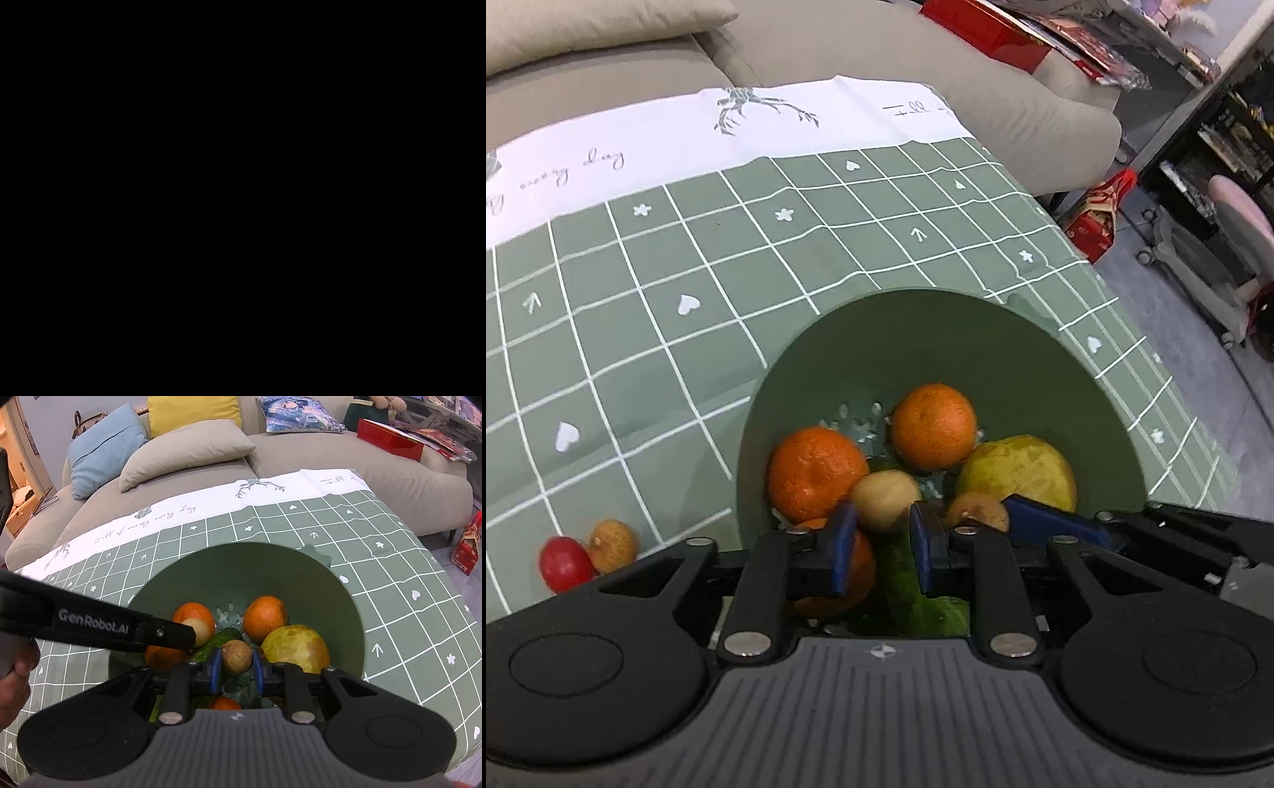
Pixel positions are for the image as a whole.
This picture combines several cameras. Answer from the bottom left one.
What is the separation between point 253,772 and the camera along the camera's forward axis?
1.47 inches

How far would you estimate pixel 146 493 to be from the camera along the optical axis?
0.56m

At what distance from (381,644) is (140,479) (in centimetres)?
73.4

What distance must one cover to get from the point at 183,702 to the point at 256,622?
0.15 metres

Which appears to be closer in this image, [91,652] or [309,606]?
[309,606]

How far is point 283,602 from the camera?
0.720ft

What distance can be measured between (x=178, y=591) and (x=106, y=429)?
112.4cm

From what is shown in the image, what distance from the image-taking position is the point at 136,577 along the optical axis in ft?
1.10

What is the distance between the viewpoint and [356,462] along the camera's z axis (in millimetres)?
519

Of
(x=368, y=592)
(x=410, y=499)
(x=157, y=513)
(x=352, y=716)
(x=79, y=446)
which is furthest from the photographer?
(x=79, y=446)

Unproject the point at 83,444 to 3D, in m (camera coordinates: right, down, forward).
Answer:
(-0.779, -0.779, 0.729)

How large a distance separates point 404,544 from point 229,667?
0.33 m

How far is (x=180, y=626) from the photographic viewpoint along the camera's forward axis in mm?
145

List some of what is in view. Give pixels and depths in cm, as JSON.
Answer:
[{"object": "bowl", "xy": [241, 559], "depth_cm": 22.0}, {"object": "pear", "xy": [295, 647], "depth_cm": 15.9}, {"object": "small brown fruit", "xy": [237, 657], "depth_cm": 13.3}, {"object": "beige sofa", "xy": [331, 456], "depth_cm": 54.2}]

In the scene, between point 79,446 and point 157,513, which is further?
point 79,446

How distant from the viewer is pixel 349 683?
0.08 meters

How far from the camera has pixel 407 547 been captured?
275mm

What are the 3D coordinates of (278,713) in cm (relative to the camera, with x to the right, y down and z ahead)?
(1.2, 3.3, 5.8)
